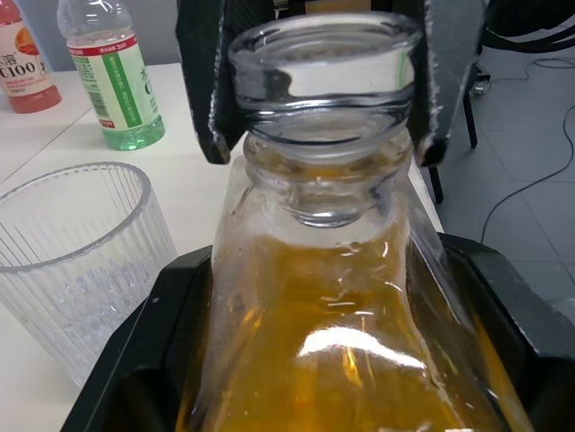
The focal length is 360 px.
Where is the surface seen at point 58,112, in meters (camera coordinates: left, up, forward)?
(0.311, 0.140, 0.483)

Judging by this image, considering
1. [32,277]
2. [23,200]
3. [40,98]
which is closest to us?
[32,277]

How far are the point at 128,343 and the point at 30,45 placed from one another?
0.568 meters

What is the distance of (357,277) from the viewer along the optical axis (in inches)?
2.72

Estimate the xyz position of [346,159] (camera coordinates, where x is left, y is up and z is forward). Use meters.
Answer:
(-0.011, 0.010, 0.065)

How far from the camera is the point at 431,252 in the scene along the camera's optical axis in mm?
74

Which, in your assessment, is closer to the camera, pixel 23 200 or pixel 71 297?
pixel 71 297

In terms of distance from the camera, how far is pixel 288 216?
7.1 cm

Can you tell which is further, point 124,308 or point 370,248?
point 124,308

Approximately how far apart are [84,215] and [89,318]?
56 millimetres

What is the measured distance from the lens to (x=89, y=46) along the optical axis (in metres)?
0.321

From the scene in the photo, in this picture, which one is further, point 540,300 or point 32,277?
point 32,277

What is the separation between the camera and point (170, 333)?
0.061m

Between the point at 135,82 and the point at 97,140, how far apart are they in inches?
3.72

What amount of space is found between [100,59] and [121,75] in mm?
21

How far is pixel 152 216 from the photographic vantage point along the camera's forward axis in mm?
144

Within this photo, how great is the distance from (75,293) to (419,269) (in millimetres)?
117

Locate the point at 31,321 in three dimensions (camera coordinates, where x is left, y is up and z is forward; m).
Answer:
(0.096, -0.039, 0.133)

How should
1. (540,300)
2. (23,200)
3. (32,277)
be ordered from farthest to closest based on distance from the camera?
(23,200), (32,277), (540,300)

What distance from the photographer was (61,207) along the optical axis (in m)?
0.165

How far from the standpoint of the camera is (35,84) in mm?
479

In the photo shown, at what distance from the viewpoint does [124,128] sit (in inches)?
14.32

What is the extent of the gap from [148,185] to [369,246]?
0.353 ft
